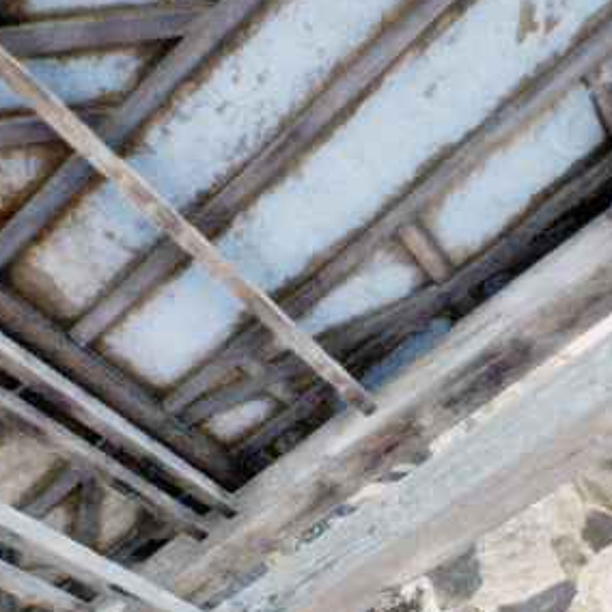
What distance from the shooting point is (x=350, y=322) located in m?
3.17

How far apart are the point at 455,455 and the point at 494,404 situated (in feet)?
188

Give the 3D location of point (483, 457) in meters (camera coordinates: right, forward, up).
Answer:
(0.66, 2.49, -0.57)

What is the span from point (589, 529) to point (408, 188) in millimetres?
38820

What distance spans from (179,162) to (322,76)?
0.60 metres

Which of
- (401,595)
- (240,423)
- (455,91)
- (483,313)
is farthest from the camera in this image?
(401,595)

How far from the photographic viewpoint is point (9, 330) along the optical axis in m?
2.84

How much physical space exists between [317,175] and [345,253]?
34 cm

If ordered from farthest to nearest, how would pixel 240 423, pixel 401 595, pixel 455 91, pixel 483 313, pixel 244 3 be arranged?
1. pixel 401 595
2. pixel 240 423
3. pixel 483 313
4. pixel 455 91
5. pixel 244 3

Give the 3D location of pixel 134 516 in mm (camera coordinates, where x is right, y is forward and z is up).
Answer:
(-900, 3482, -1110)

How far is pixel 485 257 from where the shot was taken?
10.1ft

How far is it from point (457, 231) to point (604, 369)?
919 millimetres

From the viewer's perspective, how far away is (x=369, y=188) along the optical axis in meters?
2.89

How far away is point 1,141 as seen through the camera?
2.54 metres

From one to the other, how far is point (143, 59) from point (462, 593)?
34.3 meters

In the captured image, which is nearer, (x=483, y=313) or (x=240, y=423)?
(x=483, y=313)

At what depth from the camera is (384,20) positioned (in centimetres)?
263

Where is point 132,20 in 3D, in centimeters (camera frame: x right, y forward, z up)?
(-56, 246, 89)

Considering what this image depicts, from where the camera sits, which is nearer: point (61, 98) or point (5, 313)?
point (61, 98)

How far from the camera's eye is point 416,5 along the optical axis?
2.61m

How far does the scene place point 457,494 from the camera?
8.02ft

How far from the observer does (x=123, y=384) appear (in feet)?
10.0
